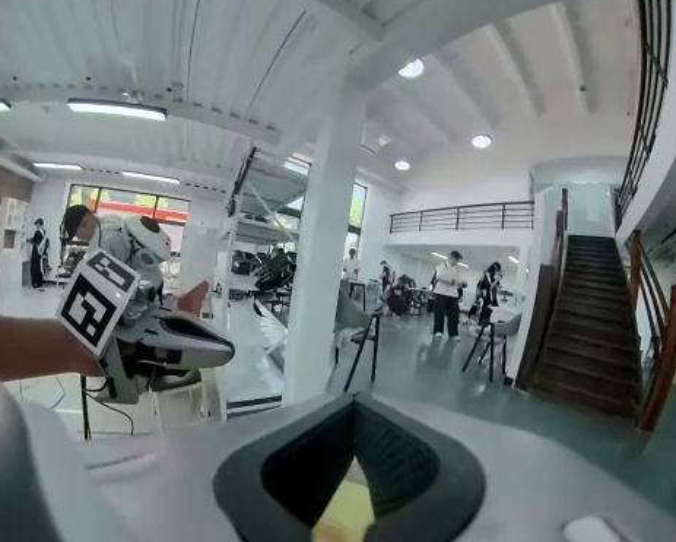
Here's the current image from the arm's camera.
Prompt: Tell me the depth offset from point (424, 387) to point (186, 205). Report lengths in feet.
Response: 11.4 feet.

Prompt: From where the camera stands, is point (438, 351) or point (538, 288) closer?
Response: Point (538, 288).

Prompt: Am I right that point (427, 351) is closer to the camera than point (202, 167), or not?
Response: Yes.

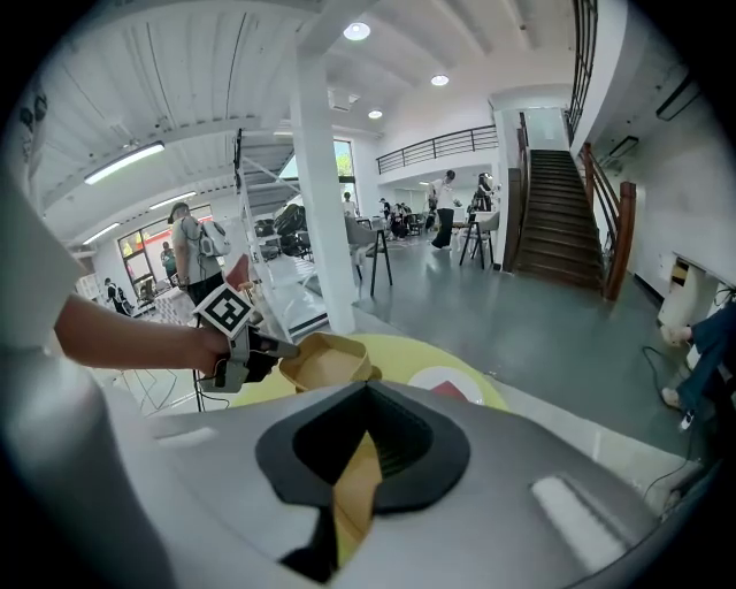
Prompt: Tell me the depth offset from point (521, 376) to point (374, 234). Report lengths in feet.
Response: 2.7 feet.

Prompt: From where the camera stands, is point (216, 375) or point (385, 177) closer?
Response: Point (216, 375).

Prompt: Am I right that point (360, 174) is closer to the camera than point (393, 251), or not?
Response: No.

